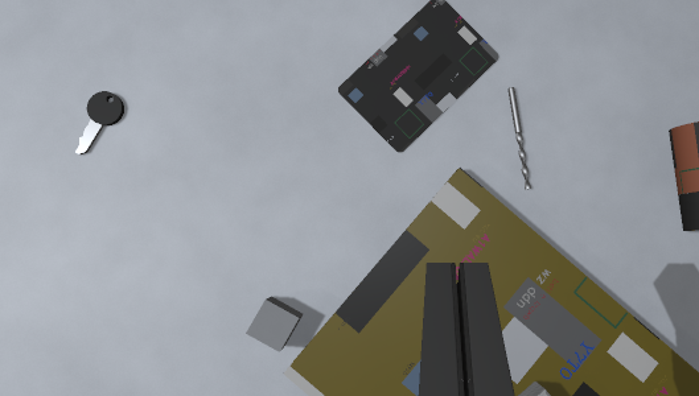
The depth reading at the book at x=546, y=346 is 32.4 cm.
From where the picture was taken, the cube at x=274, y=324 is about 32.4 cm away.
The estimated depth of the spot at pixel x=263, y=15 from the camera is 36.1 cm.
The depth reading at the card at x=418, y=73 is 35.4 cm.
